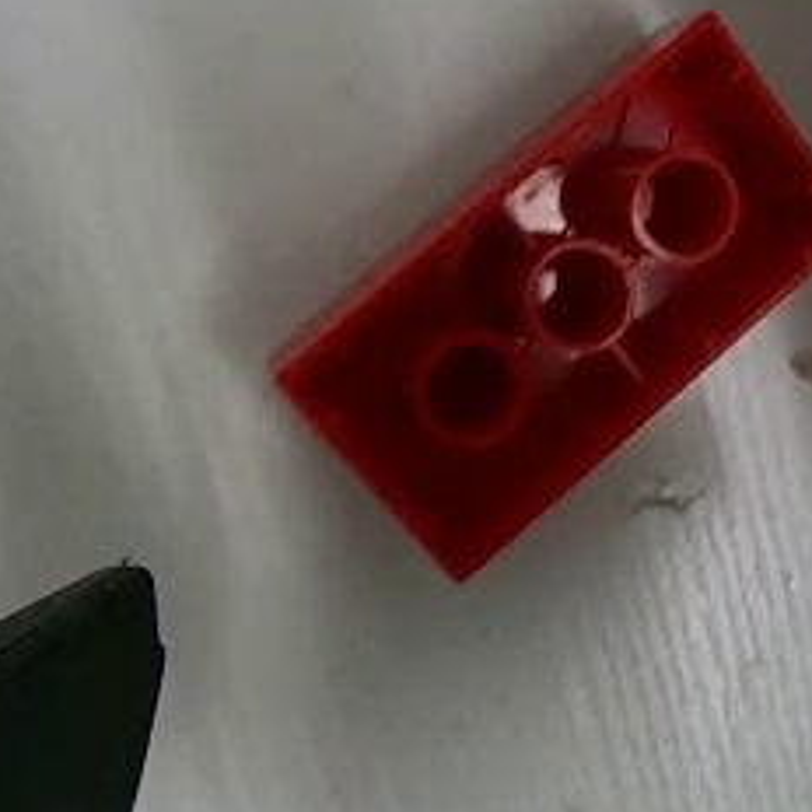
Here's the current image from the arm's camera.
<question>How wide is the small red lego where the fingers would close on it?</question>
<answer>3.3cm</answer>
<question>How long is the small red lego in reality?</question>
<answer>6.3cm</answer>
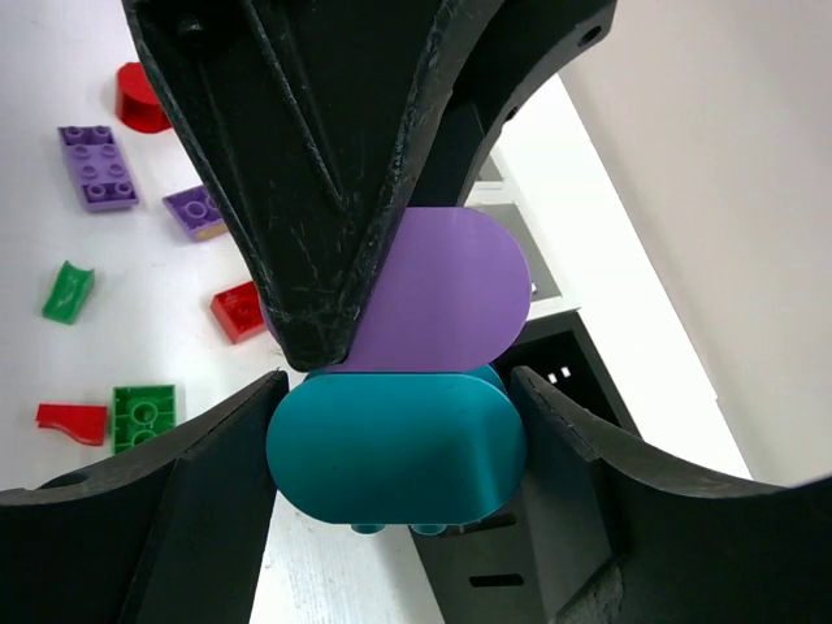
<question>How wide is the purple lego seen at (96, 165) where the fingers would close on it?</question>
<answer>3.4cm</answer>
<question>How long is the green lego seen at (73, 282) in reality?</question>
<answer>3.3cm</answer>
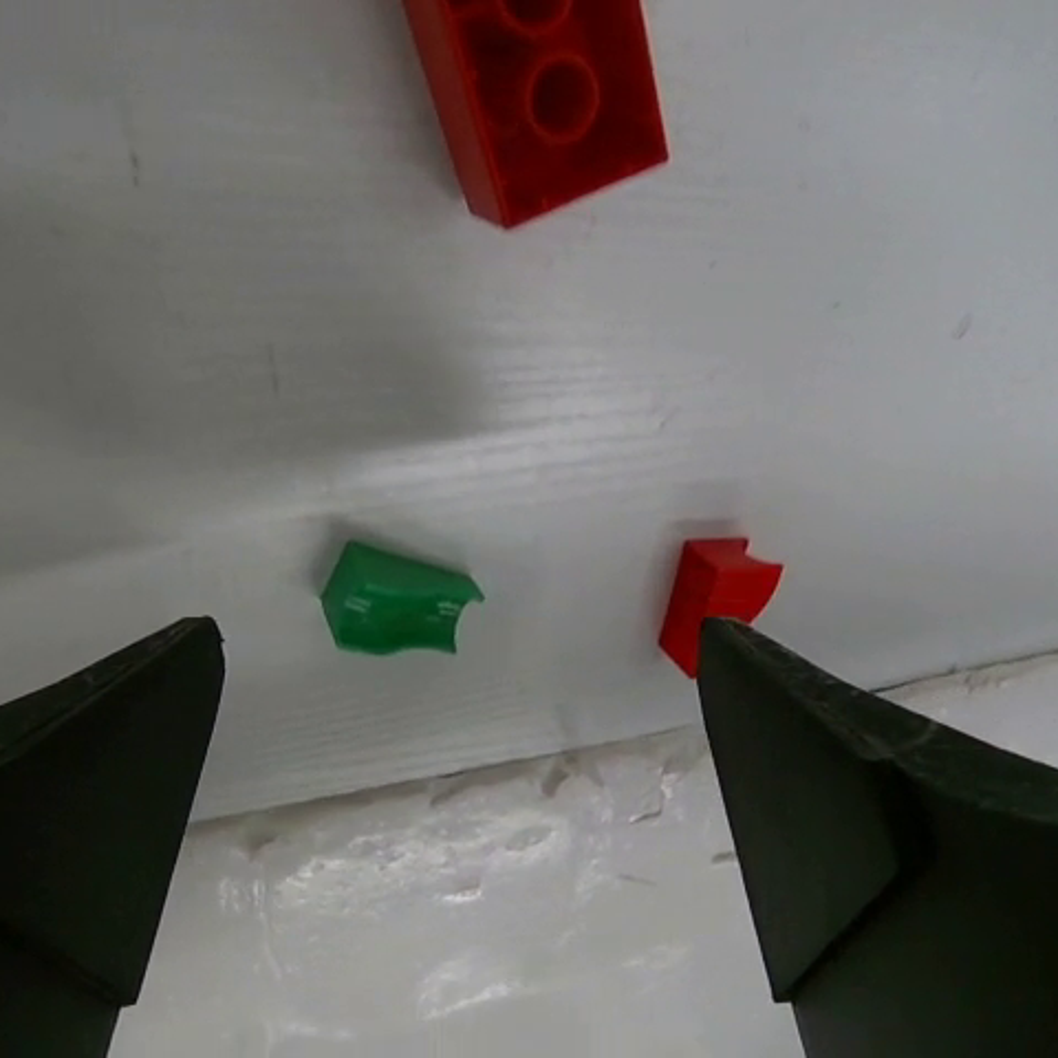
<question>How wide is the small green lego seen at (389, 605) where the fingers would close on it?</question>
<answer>2.1cm</answer>
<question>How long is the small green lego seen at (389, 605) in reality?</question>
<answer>3.0cm</answer>
